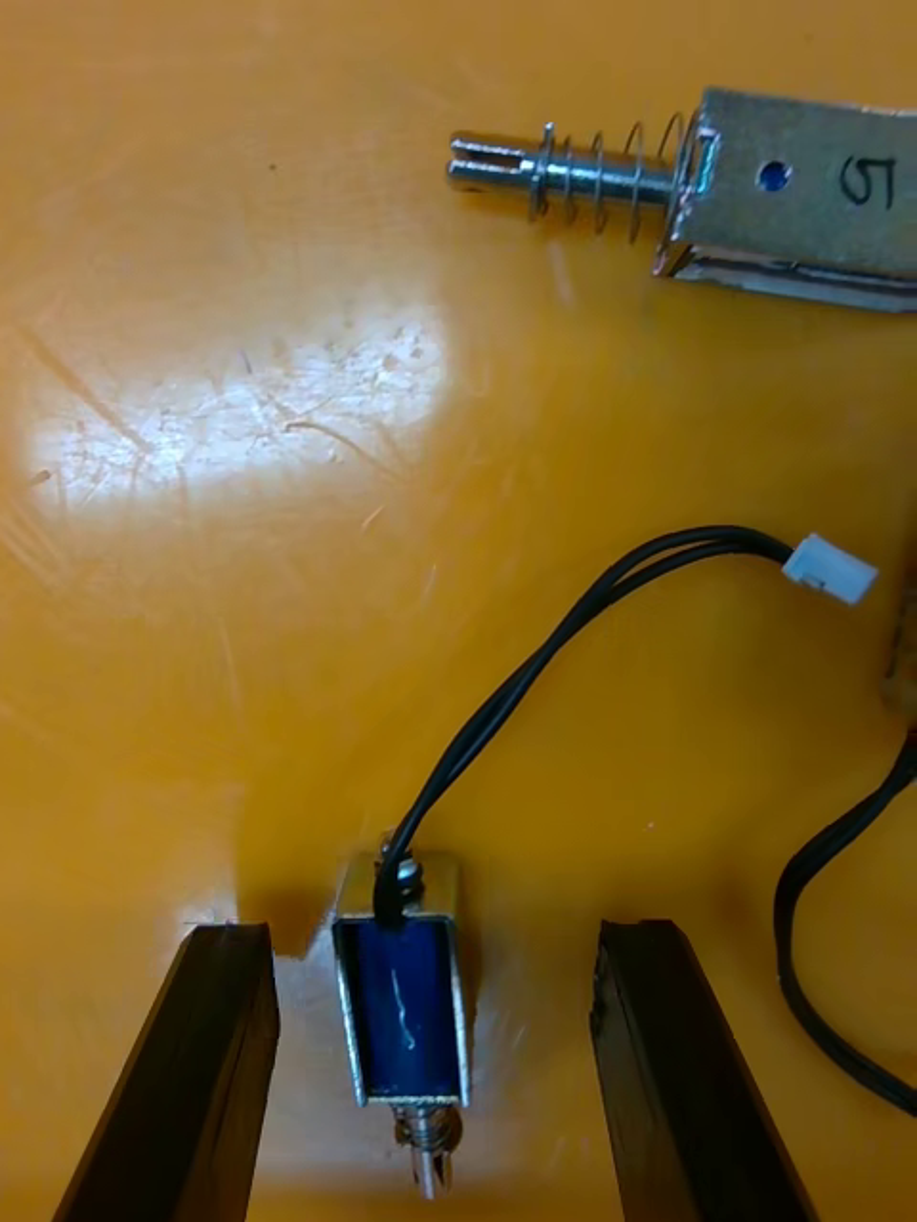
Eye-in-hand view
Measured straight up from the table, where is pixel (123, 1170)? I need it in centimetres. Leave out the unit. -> 4.0
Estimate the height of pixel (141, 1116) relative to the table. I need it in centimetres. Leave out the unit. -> 3.5
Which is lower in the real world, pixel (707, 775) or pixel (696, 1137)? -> pixel (707, 775)
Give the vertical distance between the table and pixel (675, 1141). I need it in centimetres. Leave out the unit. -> 3.4
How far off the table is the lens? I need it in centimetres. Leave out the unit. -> 9.2
